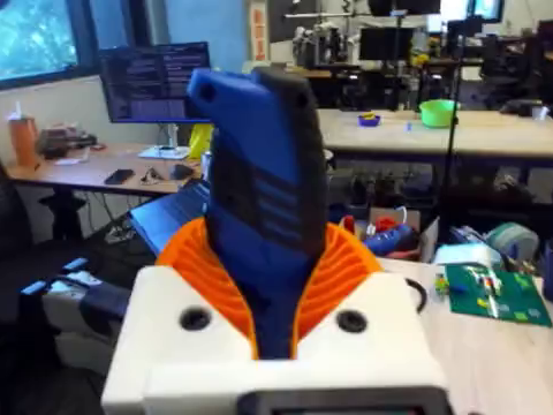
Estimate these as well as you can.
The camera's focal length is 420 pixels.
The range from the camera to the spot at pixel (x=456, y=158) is 230.6 centimetres.
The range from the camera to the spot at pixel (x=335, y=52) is 557.0 centimetres.
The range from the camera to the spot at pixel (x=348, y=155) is 245.4 centimetres.
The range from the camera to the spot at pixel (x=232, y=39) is 386.6 centimetres.
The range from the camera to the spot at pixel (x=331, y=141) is 256.4 centimetres.
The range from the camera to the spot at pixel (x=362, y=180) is 309.8 centimetres.
